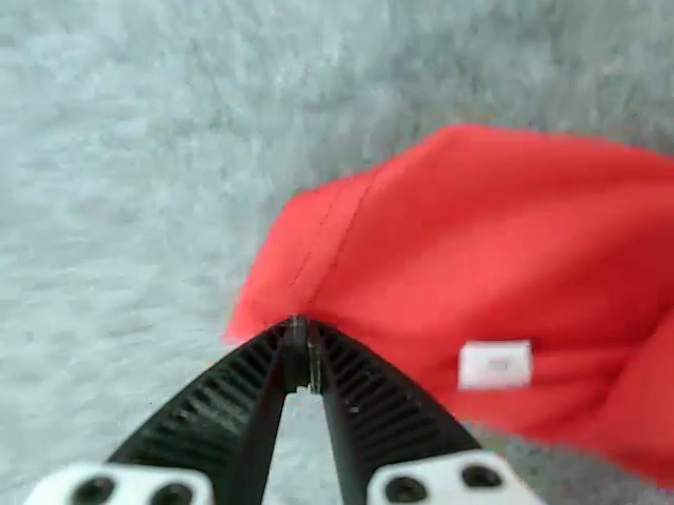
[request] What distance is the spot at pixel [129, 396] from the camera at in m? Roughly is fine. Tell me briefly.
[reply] 0.15 m or so.
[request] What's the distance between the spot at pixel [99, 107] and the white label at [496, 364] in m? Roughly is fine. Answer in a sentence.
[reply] They're about 0.12 m apart.
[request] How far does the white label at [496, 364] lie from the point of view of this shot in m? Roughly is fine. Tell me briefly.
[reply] About 0.13 m from the camera.
